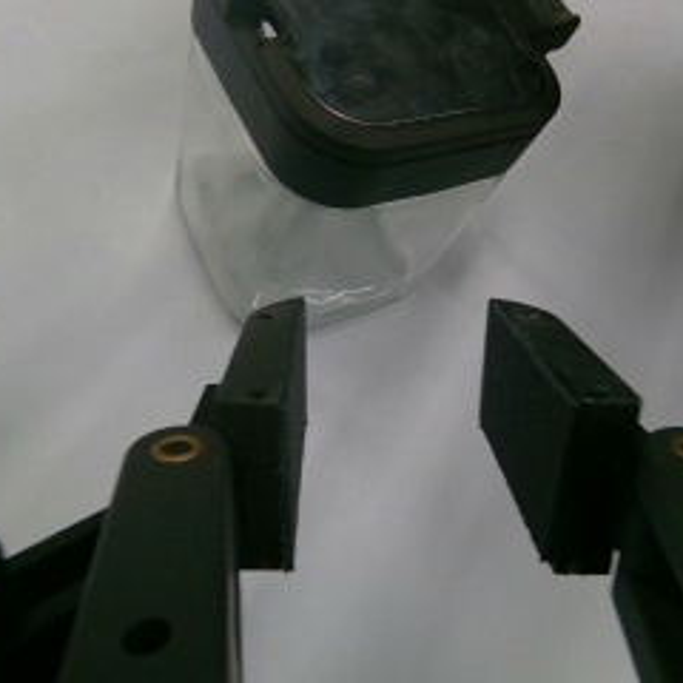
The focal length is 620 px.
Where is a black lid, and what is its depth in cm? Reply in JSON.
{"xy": [391, 92], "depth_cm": 12.9}
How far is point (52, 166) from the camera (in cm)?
19.5
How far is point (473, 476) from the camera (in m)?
0.189
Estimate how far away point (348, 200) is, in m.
0.132
